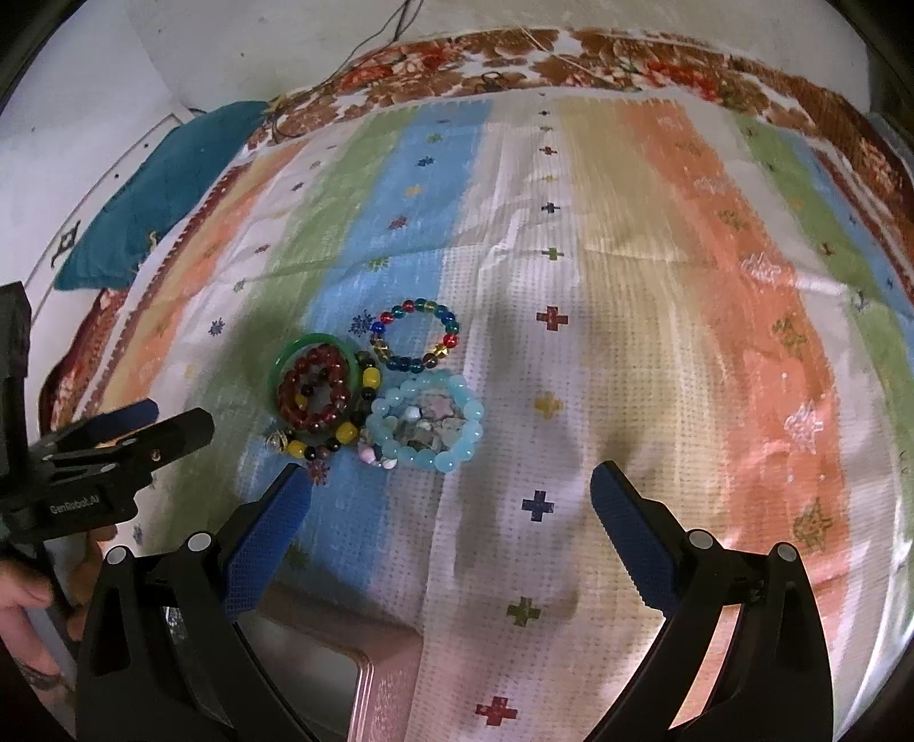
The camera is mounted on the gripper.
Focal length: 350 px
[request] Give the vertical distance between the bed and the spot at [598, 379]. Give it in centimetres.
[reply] 0.0 cm.
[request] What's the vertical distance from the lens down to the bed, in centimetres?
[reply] 18.7 cm.
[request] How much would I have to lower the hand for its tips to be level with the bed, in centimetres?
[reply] 5.9 cm.
